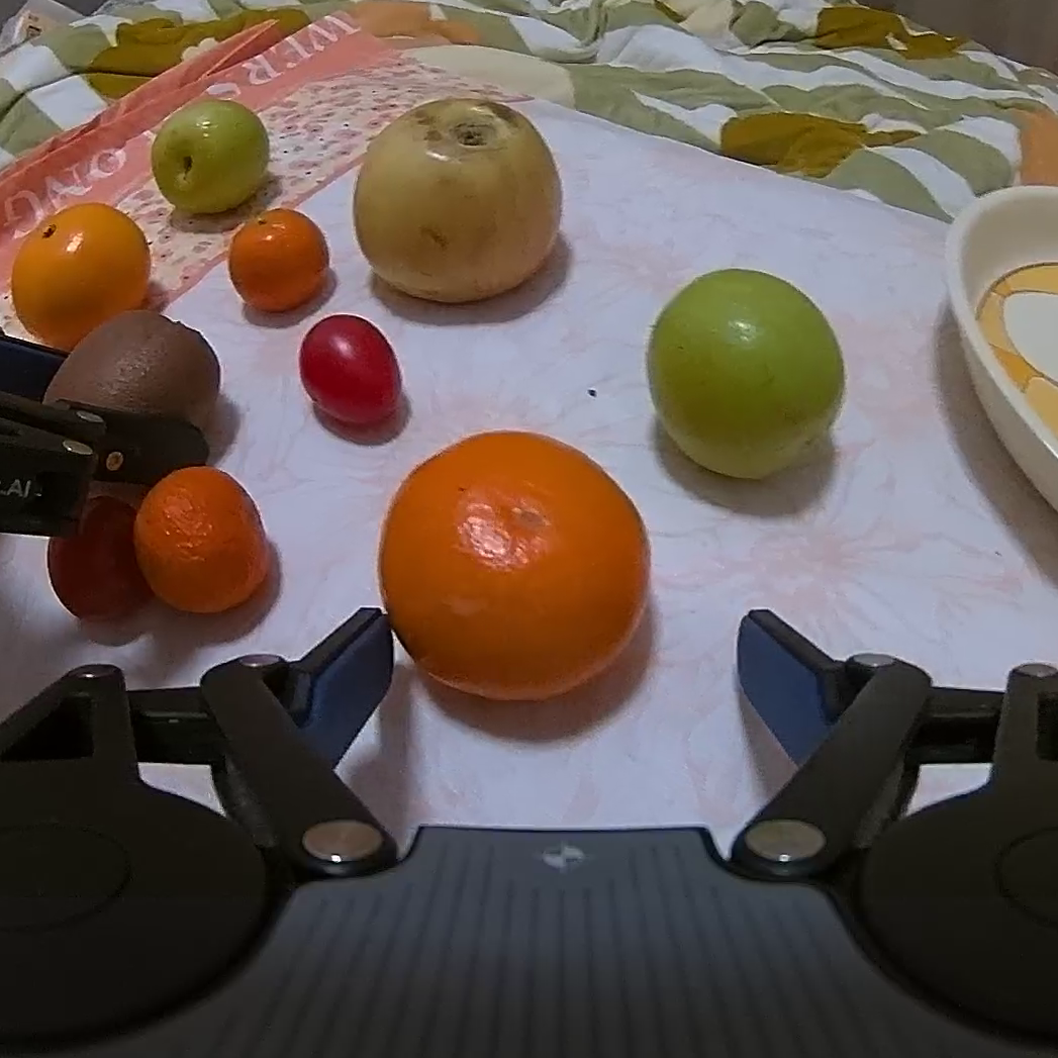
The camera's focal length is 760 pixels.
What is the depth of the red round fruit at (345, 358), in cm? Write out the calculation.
Real size ≈ 3.3 cm
Opposite edges: (333, 315), (365, 425)
Size in the image = √((365 − 333)² + (425 − 315)²) = 115 px
Depth = focal length × real size / size in the image = 760 × 3.3 / 115 = 21.8 cm
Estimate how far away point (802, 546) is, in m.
0.186
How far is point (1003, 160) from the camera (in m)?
0.617
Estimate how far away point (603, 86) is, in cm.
72.7
